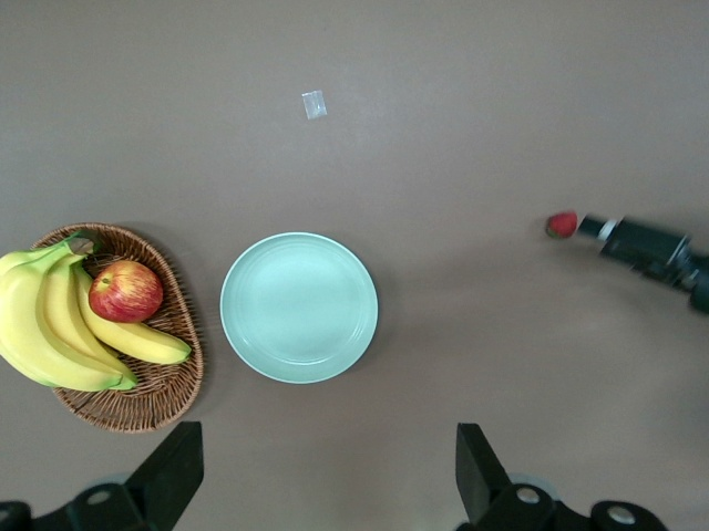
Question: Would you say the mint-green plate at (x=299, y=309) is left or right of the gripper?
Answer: Left, as far as I can tell.

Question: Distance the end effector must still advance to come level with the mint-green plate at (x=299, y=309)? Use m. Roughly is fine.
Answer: Still 0.39 m.

